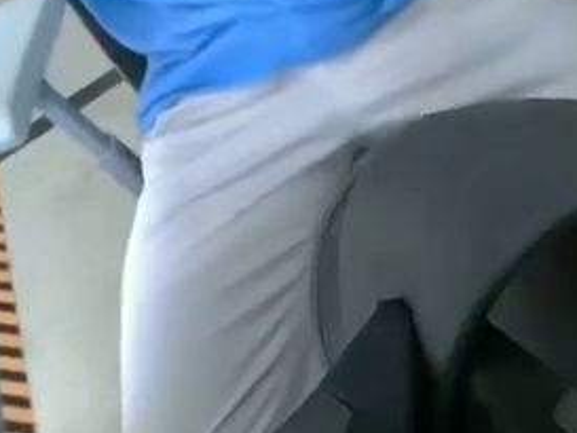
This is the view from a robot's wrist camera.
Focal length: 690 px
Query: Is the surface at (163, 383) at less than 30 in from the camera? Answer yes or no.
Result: yes
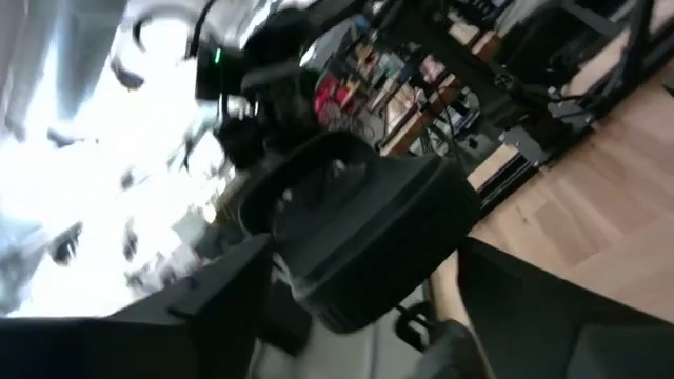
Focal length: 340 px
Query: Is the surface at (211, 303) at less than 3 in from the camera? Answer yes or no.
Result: yes
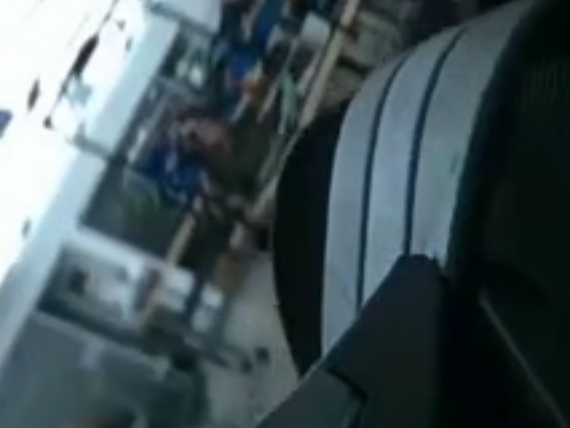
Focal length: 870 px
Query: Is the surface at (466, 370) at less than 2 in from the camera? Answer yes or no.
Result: no
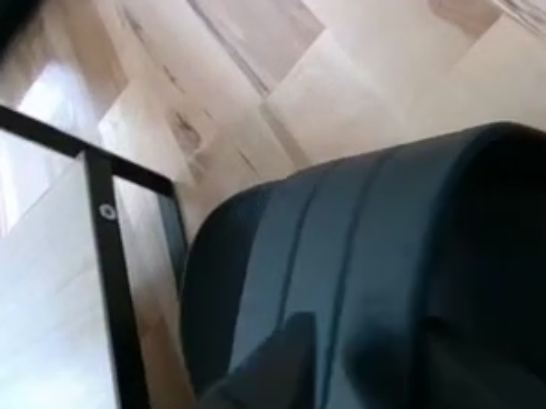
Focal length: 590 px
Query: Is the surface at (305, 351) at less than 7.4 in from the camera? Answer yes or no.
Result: yes
